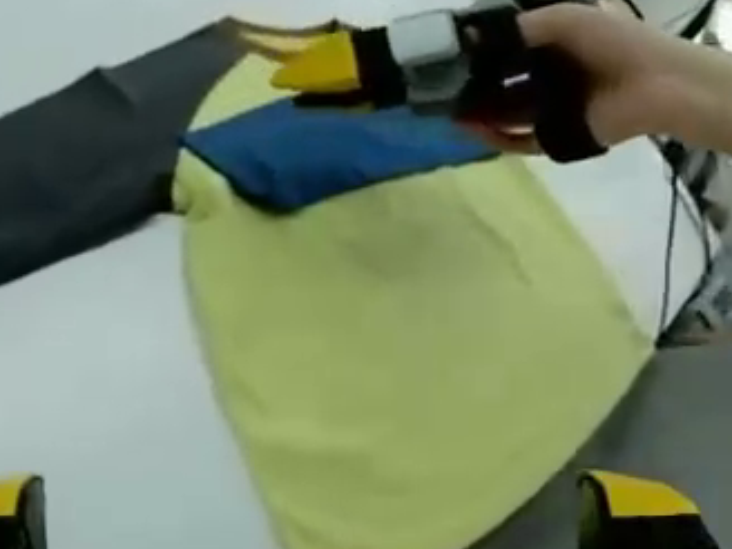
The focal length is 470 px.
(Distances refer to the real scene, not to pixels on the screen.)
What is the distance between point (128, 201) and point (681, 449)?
472 mm

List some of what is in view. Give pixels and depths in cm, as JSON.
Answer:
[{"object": "yellow shirt", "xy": [413, 349], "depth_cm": 27.7}]

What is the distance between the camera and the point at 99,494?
0.542 feet

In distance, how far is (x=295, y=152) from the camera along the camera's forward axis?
0.32 m

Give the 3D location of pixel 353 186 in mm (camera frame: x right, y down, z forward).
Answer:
(-8, -61, 326)

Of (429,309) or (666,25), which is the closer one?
(429,309)

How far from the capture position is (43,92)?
260mm

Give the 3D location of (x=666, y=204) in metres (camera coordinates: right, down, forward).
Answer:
(0.469, -0.108, 0.621)

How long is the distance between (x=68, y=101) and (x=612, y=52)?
335mm

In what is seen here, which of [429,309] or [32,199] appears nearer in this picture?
[32,199]

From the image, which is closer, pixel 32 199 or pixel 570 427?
pixel 32 199

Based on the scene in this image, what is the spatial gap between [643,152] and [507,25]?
2.133 feet

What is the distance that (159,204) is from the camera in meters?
0.26

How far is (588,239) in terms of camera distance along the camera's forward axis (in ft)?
1.44

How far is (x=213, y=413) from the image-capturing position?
0.21 meters

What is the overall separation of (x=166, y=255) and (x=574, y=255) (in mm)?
345

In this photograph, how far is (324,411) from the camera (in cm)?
23.2

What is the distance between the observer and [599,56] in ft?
0.65
